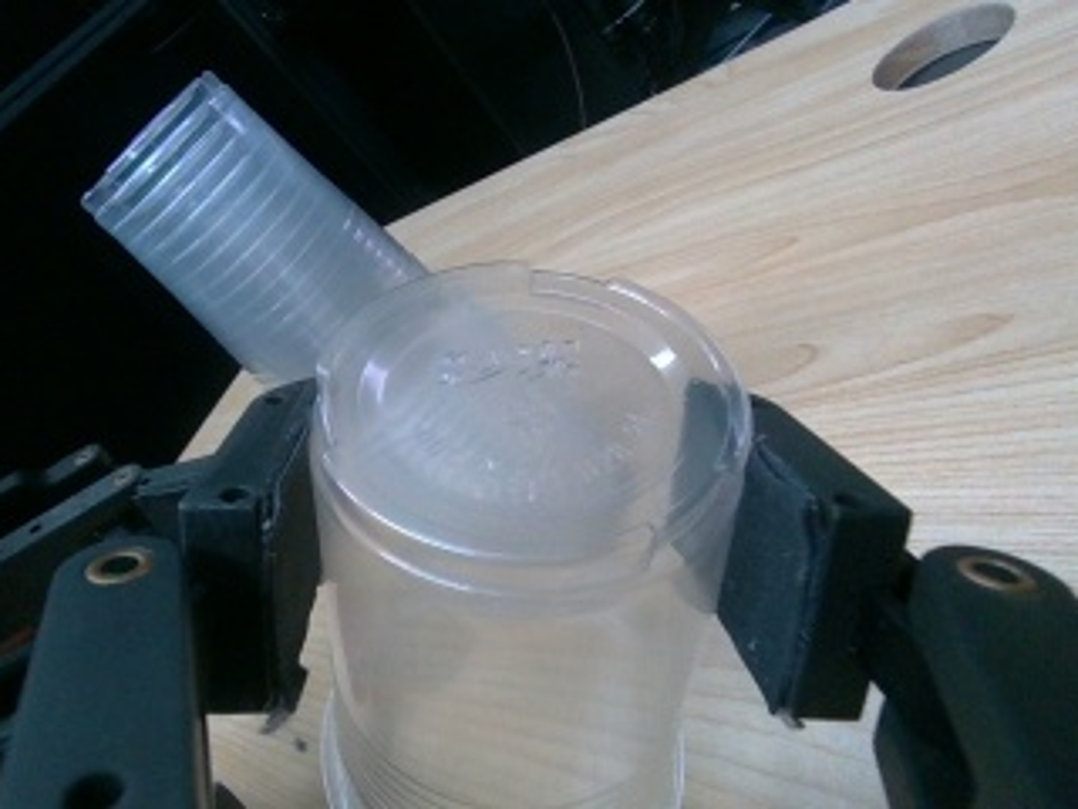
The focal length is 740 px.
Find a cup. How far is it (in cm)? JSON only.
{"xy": [530, 429], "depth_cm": 8.5}
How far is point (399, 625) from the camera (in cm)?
8.1
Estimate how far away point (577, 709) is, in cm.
8.4
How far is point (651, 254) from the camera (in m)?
0.347
